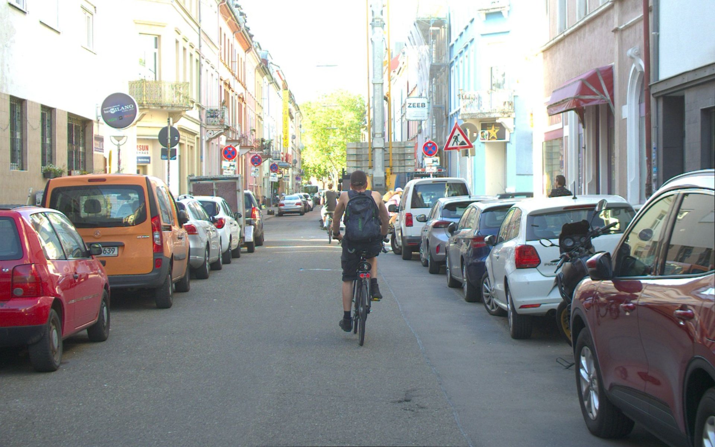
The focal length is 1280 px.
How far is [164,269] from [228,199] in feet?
37.8

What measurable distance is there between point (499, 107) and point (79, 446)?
4290 centimetres

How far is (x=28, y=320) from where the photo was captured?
10.8 metres

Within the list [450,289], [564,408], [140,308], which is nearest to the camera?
[564,408]

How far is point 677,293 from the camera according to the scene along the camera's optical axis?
641cm

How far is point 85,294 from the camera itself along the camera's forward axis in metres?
11.8

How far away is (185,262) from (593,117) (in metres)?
13.4

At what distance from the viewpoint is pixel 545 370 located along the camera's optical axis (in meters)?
11.5

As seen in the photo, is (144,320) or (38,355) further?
(144,320)

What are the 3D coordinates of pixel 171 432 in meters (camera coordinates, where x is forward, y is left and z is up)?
(8.35, 1.20, -1.39)

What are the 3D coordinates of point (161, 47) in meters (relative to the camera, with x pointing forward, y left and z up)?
(55.02, 8.36, 7.34)

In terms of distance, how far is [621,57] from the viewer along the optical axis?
84.6 ft

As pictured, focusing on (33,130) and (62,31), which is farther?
(62,31)

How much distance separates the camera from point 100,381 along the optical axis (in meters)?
10.7

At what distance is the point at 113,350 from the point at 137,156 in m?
36.5

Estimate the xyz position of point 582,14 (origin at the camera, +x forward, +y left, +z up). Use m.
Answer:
(30.11, -5.37, 4.78)

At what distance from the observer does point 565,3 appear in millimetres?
32420

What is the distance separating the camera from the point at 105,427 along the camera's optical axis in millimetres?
8603

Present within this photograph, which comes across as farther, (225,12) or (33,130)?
(225,12)

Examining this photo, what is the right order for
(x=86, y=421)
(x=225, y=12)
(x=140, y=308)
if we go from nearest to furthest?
(x=86, y=421), (x=140, y=308), (x=225, y=12)

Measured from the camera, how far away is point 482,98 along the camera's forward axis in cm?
4959

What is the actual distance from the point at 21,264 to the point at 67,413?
2189mm

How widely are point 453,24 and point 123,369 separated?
1996 inches
